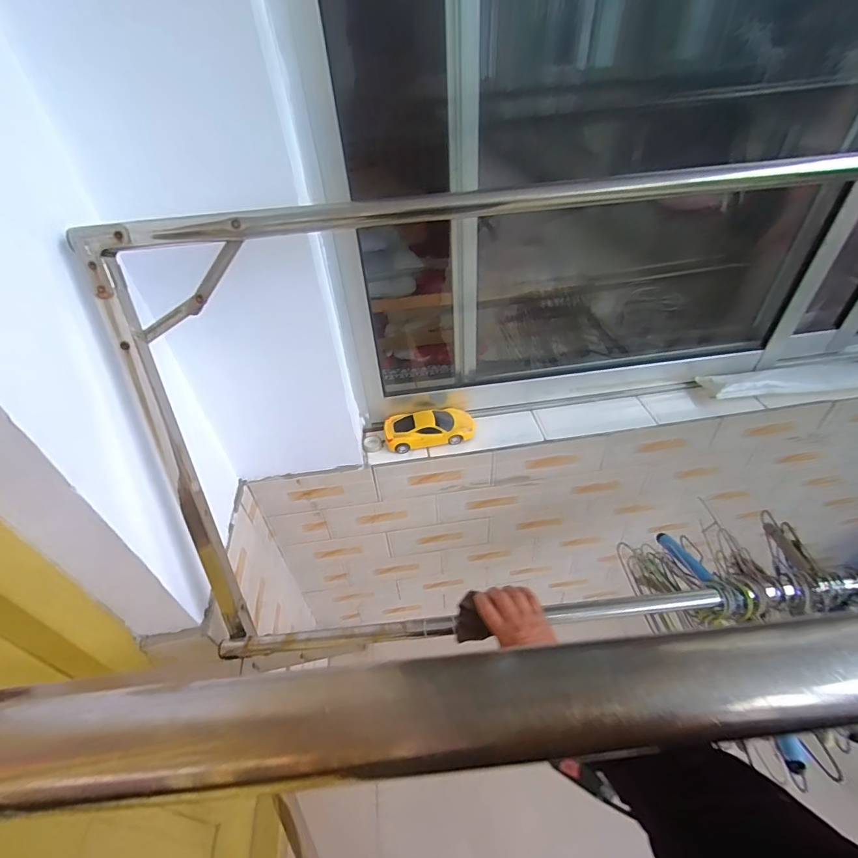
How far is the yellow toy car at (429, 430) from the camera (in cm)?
92.6
